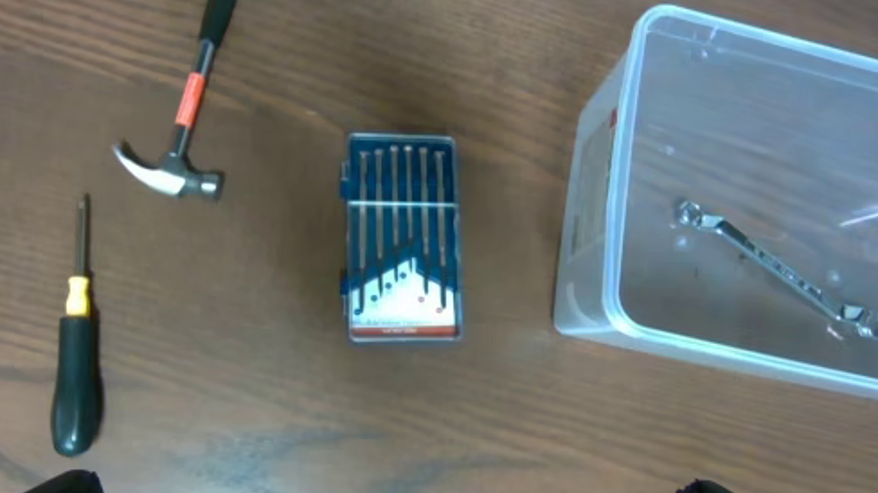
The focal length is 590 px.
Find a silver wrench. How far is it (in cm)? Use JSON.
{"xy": [869, 322], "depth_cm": 41.0}
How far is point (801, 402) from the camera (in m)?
0.394
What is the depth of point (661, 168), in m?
0.406
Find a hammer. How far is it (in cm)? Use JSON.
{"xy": [175, 177], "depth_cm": 35.2}
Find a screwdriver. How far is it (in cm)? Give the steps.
Pixel: (78, 366)
Endpoints: (75, 227), (75, 454)
Size in pixels = 454 - 227 = 227 px
Physical size: about 13.2 cm
Distance = focal length * physical size / size in pixels = 590 * 13.2 / 227 = 34.3 cm
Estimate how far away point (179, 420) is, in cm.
33.7
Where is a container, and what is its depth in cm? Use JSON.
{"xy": [761, 240], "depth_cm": 40.8}
